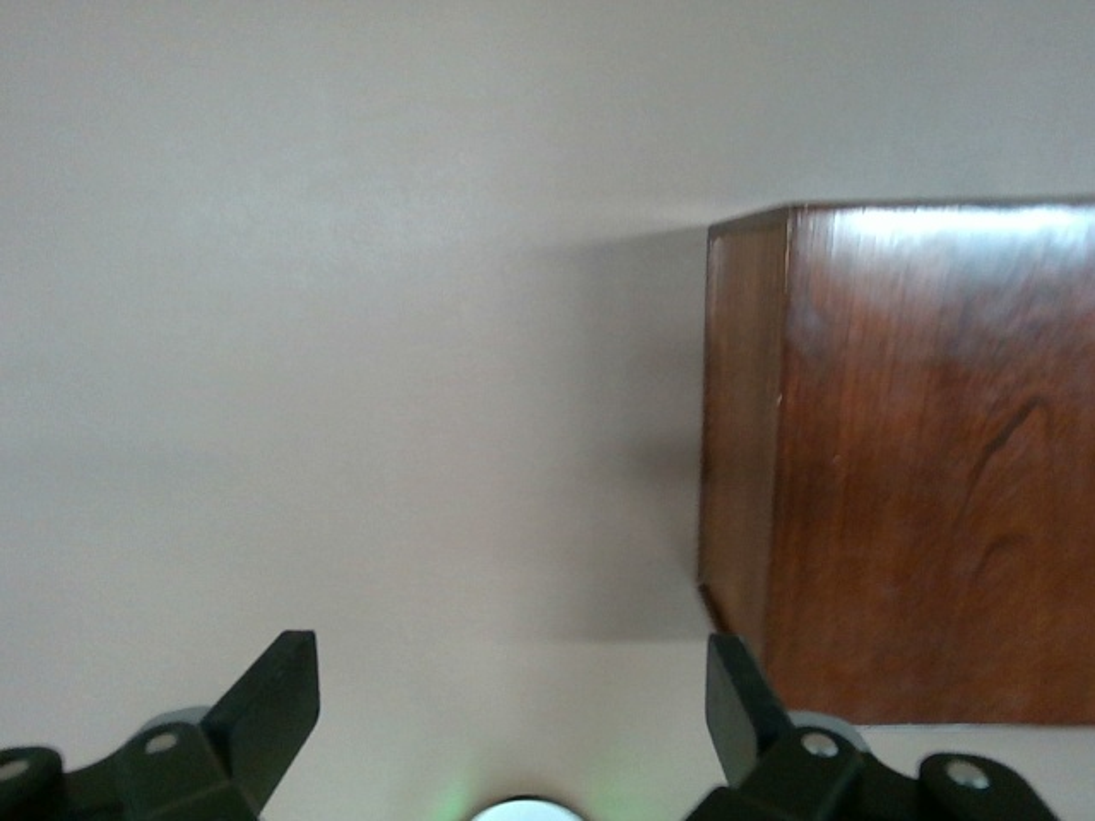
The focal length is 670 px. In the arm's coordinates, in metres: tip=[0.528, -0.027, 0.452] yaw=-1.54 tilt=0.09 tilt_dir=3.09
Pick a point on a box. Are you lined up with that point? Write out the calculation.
Box: pixel (924, 464)
Spot straight below the gripper: (545, 396)
Error right in the image ≈ 0.238 m
Error up in the image ≈ -0.015 m
Image right, in the arm's axes = (cos(yaw), sin(yaw)) = (cos(-1.54), sin(-1.54)) = (0.031, -1.000)
Image up, in the arm's axes = (-sin(yaw), cos(yaw)) = (1.000, 0.031)
Move = error right × image right + error up × image up = 0.238 × (0.031, -1.000) + (-0.015) × (1.000, 0.031) = (-0.008, -0.238) m
New position = tip + move = (0.528, -0.027) + (-0.008, -0.238) = (0.520, -0.265) m
Length of the move = √((-0.008)² + (-0.238)²) = 0.238 m
Lined up (within 0.02 m)? 0.238 ≥ 0.02, so no
